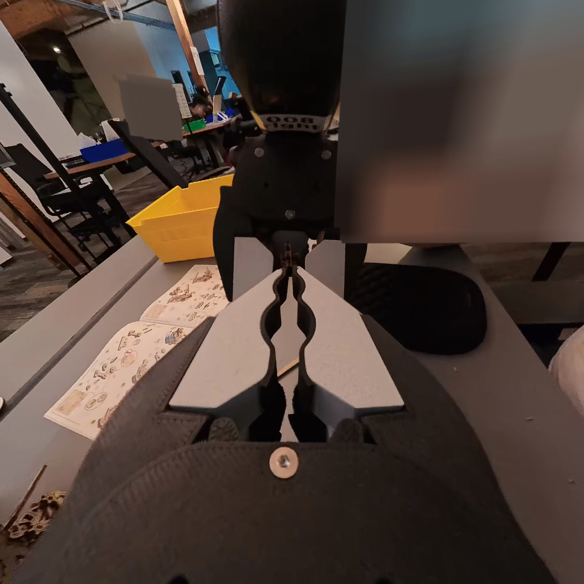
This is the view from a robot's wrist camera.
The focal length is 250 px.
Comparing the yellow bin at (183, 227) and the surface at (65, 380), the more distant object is the yellow bin at (183, 227).
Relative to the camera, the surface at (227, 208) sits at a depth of 15.2 cm.
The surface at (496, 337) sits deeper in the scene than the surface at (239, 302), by 14.1 cm.
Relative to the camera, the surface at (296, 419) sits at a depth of 22.3 cm.
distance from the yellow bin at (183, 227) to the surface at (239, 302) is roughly 41.4 cm
